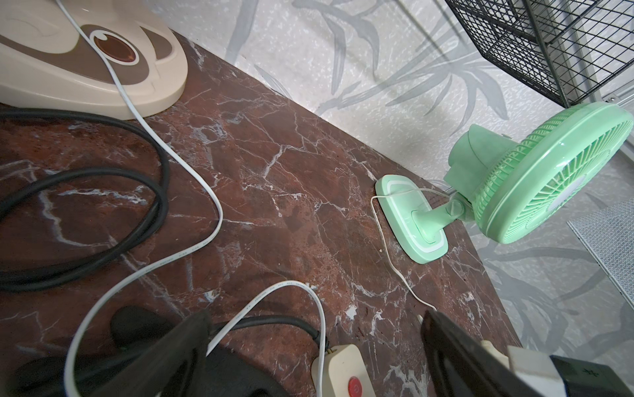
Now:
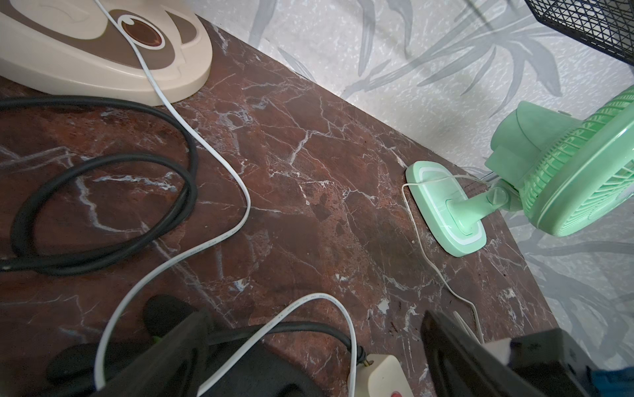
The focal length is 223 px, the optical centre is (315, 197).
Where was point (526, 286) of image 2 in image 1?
[484, 289]
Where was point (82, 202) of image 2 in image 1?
[46, 216]
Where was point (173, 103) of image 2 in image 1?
[146, 117]
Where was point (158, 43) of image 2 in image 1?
[132, 58]
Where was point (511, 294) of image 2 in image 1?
[470, 297]
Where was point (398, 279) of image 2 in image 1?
[365, 286]
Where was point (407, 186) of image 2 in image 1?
[376, 198]
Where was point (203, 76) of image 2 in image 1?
[178, 92]
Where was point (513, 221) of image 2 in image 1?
[474, 230]
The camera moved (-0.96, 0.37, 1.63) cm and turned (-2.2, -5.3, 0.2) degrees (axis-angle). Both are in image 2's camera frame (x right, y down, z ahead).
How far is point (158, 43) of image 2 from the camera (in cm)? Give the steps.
In image 1: (132, 58)
Lens distortion: small, but non-square pixels can throw off triangulation
Depth: about 23.6 cm
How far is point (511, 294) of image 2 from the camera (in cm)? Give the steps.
In image 1: (470, 297)
Lens distortion: small
Without the rotation = (470, 297) rotated by (2.2, 5.3, -0.2) degrees = (500, 293)
Disparity in x = 500 - 511 = -11 px
Pixels from centre = 500 - 315 = 185 px
Depth = (focal length * move right - pixels from centre * move ahead) / disparity = (223 * (-0.96) - 185 * 1.63) / (-11) = (-214.08 - 301.55) / (-11) = -515.63 / (-11) = 46.9 cm
